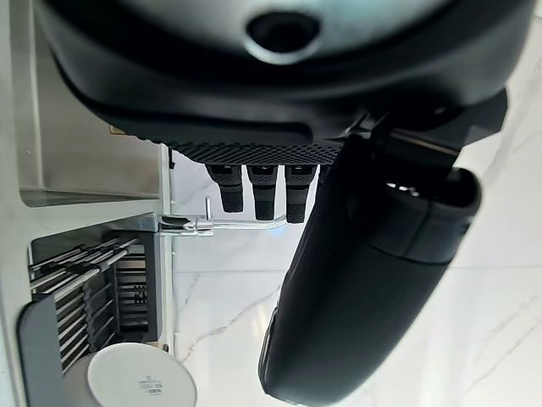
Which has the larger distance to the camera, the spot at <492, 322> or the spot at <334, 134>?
The spot at <492, 322>.

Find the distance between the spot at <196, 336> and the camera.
Approximately 641 mm.

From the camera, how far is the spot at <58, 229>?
Approximately 179 mm.

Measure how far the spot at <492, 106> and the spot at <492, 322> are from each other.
Approximately 841 mm.

